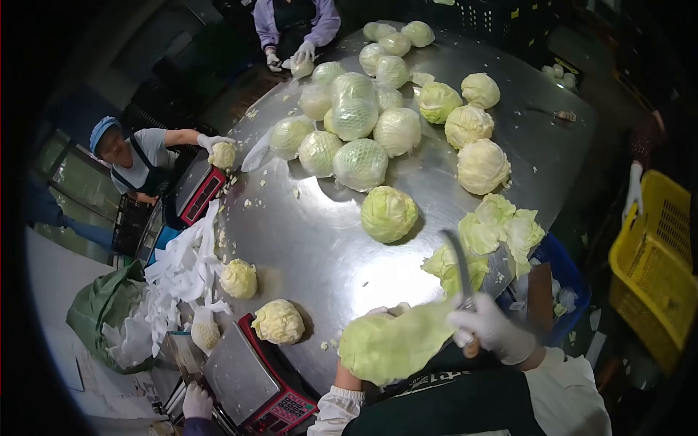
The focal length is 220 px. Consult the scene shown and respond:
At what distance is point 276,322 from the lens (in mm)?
450

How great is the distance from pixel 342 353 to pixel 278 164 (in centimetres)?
67.2

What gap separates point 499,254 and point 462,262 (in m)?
0.255

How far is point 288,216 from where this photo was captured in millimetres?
651

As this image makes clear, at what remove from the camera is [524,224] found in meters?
0.433

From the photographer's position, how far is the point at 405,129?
0.514 metres

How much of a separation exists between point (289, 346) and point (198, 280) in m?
0.513

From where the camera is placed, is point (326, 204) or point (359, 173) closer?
point (359, 173)

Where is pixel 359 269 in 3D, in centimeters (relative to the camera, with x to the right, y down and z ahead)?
(-3.1, 11.0, 53.2)

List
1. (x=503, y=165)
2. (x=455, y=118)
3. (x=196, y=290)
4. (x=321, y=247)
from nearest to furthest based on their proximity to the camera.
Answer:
(x=503, y=165), (x=455, y=118), (x=321, y=247), (x=196, y=290)

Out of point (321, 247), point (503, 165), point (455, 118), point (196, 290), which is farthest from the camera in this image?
point (196, 290)

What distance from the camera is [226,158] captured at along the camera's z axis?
725 millimetres

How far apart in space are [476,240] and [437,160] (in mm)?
244

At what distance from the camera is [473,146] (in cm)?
43.7

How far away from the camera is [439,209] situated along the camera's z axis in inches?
20.69

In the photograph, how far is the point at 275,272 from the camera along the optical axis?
61.5 centimetres

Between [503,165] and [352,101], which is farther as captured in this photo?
[352,101]

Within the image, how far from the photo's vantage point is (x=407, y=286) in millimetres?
479

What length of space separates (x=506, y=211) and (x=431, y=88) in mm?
373

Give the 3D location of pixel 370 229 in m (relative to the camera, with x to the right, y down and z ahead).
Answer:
(-0.002, 0.013, 0.456)

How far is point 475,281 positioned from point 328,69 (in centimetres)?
86.6

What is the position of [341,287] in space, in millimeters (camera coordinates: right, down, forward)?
(-75, 157, 531)

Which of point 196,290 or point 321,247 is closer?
point 321,247
